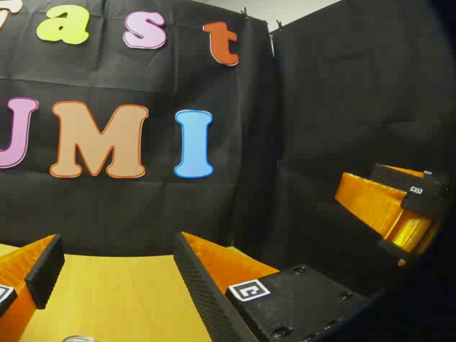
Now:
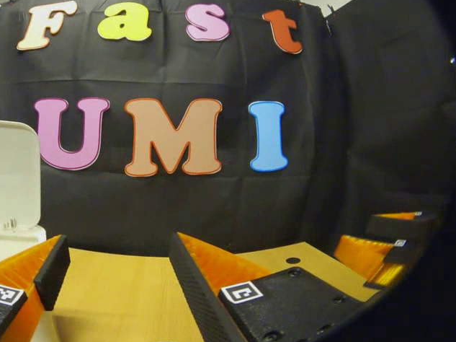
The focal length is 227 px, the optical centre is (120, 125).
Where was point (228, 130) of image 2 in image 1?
[153, 137]
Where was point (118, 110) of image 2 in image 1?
[46, 111]
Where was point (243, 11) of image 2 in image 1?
[185, 21]
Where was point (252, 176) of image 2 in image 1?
[176, 182]
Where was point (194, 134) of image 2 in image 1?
[118, 139]
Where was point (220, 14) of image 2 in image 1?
[160, 23]
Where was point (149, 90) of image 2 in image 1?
[78, 93]
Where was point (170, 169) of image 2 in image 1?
[94, 171]
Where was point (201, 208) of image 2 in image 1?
[124, 210]
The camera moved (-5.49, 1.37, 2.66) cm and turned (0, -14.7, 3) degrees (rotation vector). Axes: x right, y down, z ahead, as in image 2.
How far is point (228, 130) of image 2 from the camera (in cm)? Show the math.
Same point in image 1: (153, 137)
Lens distortion: too large to triangulate
Estimated depth ≈ 73.1 cm
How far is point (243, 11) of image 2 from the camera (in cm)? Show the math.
Same point in image 1: (185, 21)
Lens distortion: too large to triangulate
Estimated depth ≈ 77.5 cm
